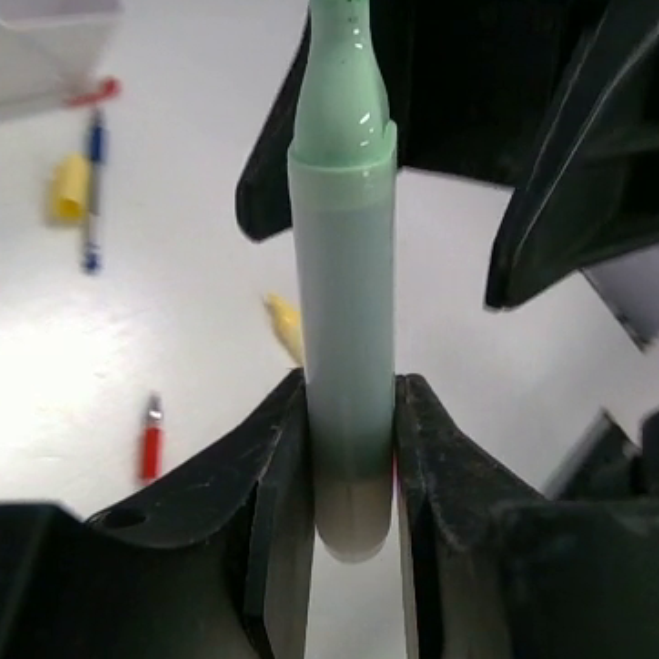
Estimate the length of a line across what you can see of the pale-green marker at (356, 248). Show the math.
Actual span ≈ 1.4 cm
Opposite edges: (295, 248), (392, 248)
Span in pixels = 392 - 295 = 97 px
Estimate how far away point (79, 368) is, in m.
0.411
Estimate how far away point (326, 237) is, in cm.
9.6
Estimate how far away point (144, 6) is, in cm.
58.7
